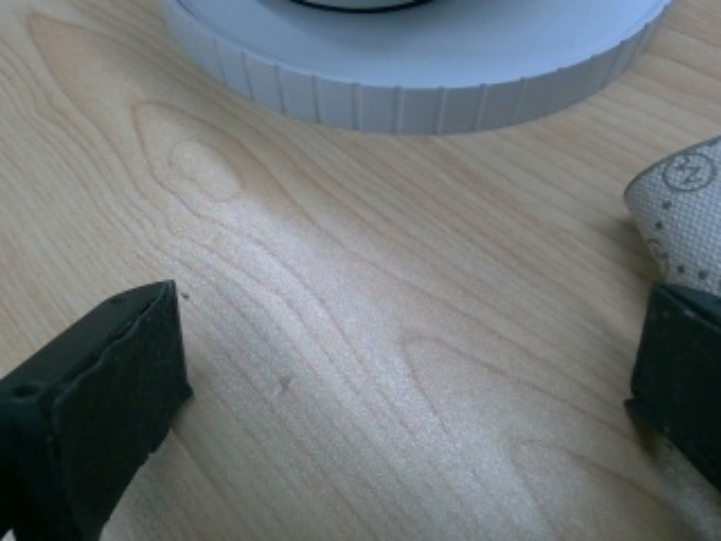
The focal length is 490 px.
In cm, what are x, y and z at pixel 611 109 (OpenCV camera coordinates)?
(6.7, -4.3, 13.0)

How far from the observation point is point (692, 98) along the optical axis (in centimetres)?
13.2

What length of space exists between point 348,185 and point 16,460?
0.084 meters

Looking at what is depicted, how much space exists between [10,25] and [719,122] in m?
0.207

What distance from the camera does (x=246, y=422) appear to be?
0.307 feet

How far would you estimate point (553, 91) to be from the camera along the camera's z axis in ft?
0.402

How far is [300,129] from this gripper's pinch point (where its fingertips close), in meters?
0.054

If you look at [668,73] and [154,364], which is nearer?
[154,364]

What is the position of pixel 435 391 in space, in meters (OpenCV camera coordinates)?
(0.015, 0.024, 0.096)

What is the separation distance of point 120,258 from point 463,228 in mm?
78

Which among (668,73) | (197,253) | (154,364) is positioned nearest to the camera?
(154,364)

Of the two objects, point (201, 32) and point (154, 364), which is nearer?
point (154, 364)

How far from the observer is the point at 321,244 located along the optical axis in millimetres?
112

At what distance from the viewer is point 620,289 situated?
0.105 m

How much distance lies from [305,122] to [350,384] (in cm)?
7.1

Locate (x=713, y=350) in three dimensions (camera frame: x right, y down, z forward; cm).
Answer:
(4.9, 1.1, 6.7)

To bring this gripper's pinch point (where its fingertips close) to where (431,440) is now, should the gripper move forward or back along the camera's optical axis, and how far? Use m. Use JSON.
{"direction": "back", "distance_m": 0.021}

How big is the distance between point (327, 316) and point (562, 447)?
0.170 ft

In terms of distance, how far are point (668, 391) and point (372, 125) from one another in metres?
0.087

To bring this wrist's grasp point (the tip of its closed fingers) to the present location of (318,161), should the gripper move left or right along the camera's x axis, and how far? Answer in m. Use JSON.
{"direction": "left", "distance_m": 0.020}

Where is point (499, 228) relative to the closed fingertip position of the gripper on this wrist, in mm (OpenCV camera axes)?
(22, -18, 1)

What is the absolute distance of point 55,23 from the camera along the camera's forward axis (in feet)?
0.491

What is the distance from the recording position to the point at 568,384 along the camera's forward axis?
0.315 ft

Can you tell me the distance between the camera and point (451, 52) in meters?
0.122

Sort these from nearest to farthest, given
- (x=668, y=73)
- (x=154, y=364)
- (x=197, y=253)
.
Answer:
(x=154, y=364) → (x=197, y=253) → (x=668, y=73)

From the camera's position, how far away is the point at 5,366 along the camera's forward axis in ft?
0.326

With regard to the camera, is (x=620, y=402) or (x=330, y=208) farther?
(x=330, y=208)
